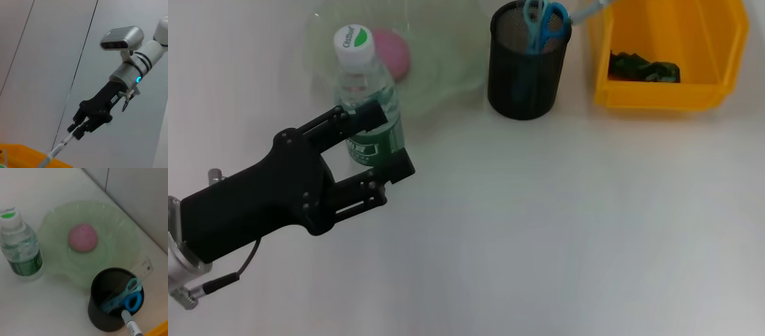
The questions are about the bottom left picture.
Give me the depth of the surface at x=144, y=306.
Around 16.5 inches

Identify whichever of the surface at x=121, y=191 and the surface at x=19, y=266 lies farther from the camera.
The surface at x=121, y=191

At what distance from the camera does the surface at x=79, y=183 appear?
Around 23.7 inches

